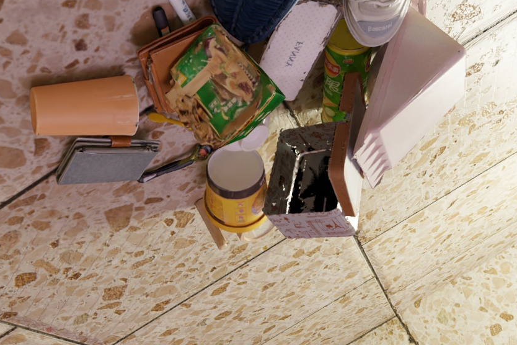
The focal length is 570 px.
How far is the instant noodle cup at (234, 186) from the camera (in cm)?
94.5
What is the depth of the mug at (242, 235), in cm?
103.0
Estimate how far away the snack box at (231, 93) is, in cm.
70.3
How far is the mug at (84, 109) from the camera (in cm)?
70.5
